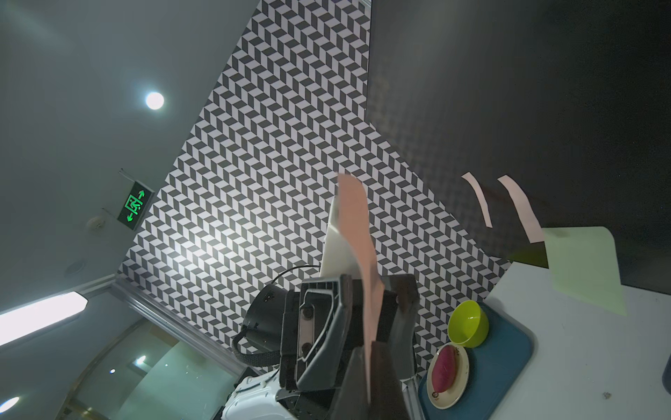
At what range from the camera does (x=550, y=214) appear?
0.708 ft

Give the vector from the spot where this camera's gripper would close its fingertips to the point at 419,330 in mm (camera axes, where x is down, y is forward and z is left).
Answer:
(263, 605, -216)

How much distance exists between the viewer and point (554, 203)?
0.667 ft

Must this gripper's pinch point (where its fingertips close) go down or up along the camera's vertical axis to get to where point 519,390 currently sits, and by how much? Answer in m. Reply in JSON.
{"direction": "down", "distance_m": 0.229}

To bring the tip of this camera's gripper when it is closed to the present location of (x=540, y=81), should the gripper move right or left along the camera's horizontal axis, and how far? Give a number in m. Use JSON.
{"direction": "right", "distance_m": 0.115}

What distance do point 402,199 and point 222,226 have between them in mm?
517

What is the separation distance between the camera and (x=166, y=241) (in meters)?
0.69

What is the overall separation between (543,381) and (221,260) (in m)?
0.77

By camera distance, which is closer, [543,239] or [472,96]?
[472,96]

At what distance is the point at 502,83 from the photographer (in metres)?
0.16

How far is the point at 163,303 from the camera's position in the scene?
0.72 m

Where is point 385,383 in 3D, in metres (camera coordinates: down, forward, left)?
(0.043, 0.065, -0.011)

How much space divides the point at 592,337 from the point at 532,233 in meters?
0.25

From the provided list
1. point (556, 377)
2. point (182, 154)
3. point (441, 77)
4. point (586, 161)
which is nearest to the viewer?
point (586, 161)

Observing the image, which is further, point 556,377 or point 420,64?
point 556,377

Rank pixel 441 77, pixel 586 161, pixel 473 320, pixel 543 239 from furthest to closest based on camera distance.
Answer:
pixel 473 320
pixel 543 239
pixel 441 77
pixel 586 161

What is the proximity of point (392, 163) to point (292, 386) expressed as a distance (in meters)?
0.56

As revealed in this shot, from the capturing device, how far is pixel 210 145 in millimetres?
643

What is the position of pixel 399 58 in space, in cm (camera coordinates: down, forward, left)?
(-14.6, 23.1, -5.2)

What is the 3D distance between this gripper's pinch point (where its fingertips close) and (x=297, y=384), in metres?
0.07

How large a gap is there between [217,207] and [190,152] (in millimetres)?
157

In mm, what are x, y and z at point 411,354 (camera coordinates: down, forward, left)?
(83, 154, -42)

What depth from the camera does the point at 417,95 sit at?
0.831 feet

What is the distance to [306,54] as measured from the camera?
1.978 ft

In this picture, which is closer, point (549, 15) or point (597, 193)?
point (549, 15)

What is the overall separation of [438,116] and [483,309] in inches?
20.09

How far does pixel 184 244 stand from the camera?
68.5 centimetres
